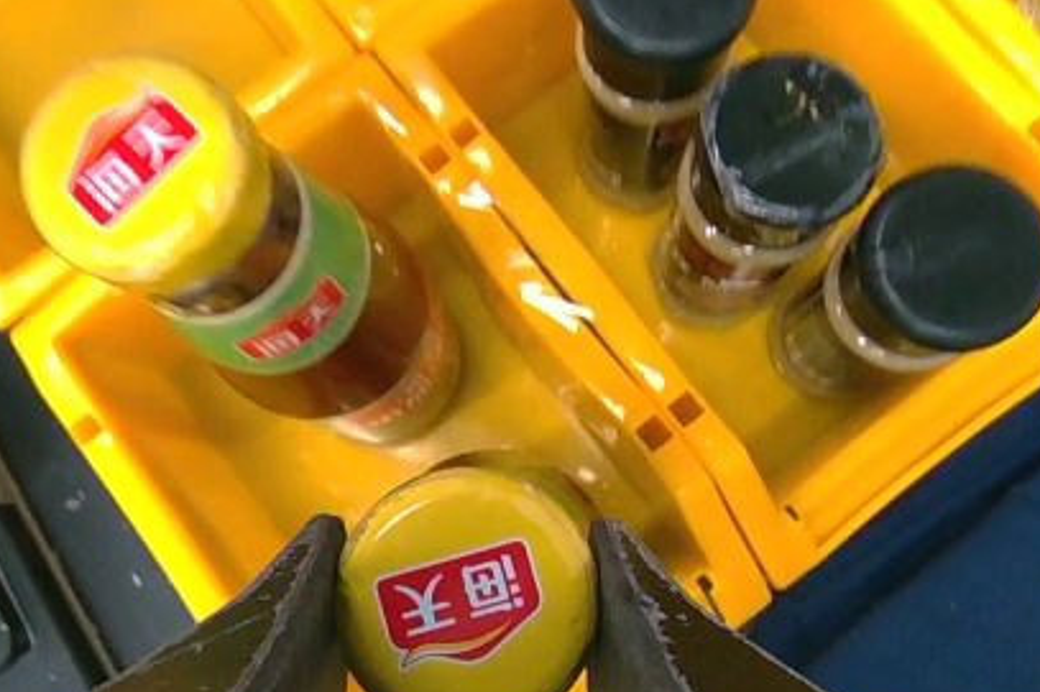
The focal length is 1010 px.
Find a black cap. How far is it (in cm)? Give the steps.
Location: (951, 251)
Edge pixels: (890, 191), (1024, 325)
Apparent size = sqrt((1024 - 890)^2 + (325 - 191)^2) = 190 px
Actual size: about 3.9 cm
Depth = focal length * actual size / apparent size = 1010 * 3.9 / 190 = 20.7 cm
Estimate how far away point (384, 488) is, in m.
0.319
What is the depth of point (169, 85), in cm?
13.7
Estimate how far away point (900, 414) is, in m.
0.270
